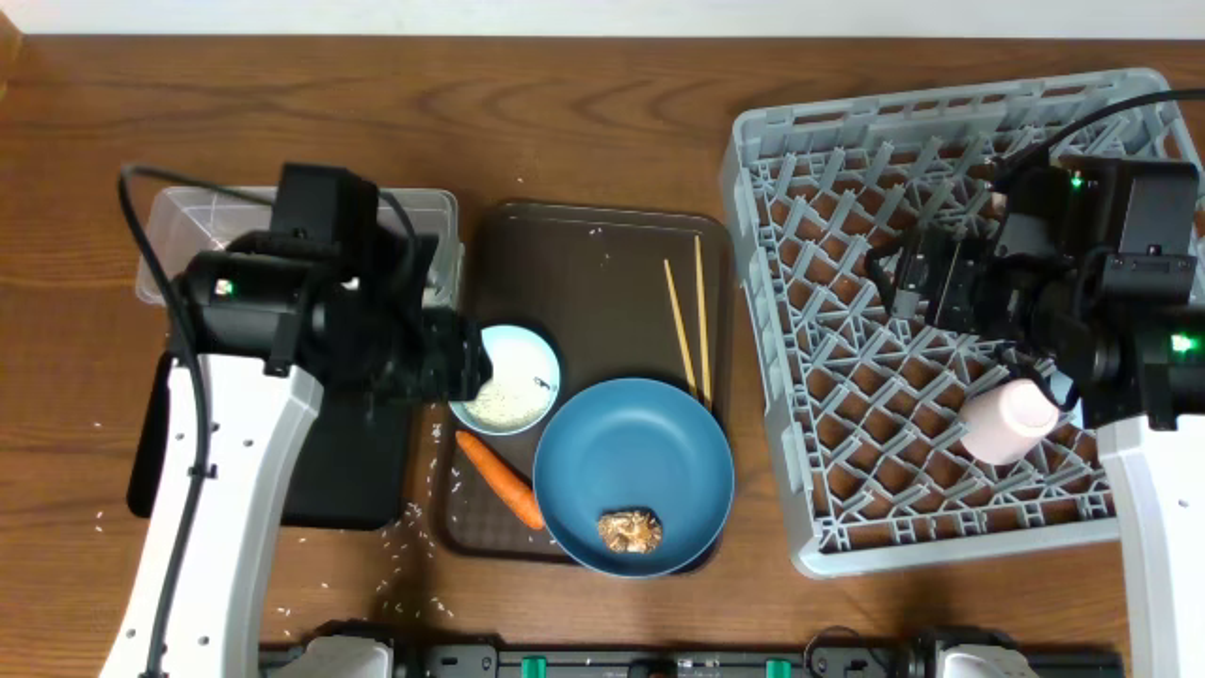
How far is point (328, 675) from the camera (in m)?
0.588
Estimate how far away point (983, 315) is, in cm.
58.5
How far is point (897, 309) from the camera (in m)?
0.613
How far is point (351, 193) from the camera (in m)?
0.536
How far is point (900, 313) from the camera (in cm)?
61.4
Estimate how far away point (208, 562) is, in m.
0.406
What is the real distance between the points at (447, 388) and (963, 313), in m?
0.362
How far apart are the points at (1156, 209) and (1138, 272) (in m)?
0.035
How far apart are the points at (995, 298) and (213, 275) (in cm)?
48.0
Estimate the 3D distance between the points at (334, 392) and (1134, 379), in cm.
50.4
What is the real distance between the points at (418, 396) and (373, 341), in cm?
6.2
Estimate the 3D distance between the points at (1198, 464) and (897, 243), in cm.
26.4
